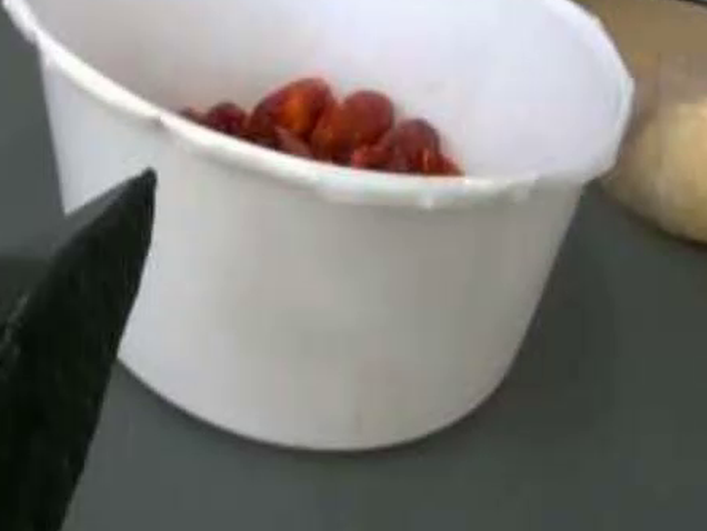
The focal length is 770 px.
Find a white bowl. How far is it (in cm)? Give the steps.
Location: (328, 307)
Opposite edges: (43, 83), (553, 257)
Span in the image = √((553 - 43)² + (257 - 83)²) = 539 px
Physical span ≈ 16.9 cm
Depth = focal length · physical span / span in the image = 770 · 16.9 / 539 = 24.1 cm
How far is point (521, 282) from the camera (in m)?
0.258
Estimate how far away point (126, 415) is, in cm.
26.1
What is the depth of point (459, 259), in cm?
23.0
